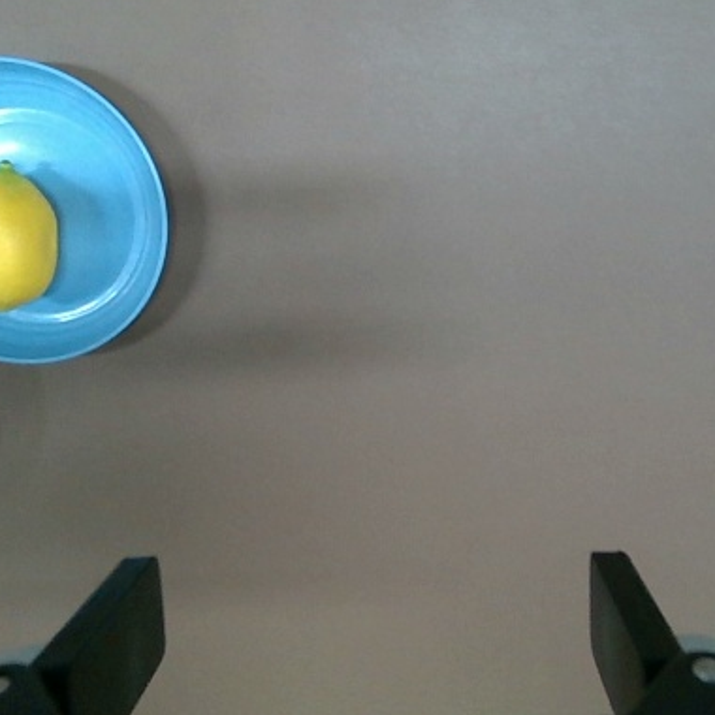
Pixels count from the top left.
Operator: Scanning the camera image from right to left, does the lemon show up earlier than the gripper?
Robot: no
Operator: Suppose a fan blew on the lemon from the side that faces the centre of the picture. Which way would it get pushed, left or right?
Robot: left
